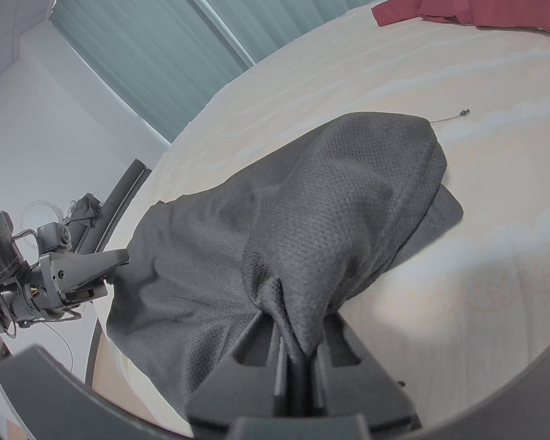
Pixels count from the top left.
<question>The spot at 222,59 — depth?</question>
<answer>Along the camera's viewing axis, the spot at 222,59 is 123.2 cm out.</answer>
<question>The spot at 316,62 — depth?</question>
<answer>Along the camera's viewing axis, the spot at 316,62 is 29.2 cm out.</answer>
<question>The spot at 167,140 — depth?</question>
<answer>Along the camera's viewing axis, the spot at 167,140 is 219.5 cm out.</answer>
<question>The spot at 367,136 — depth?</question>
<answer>Along the camera's viewing axis, the spot at 367,136 is 6.9 cm out.</answer>
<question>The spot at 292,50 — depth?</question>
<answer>Along the camera's viewing axis, the spot at 292,50 is 56.7 cm out.</answer>
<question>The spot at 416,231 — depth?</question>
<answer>Along the camera's viewing axis, the spot at 416,231 is 7.0 cm out.</answer>
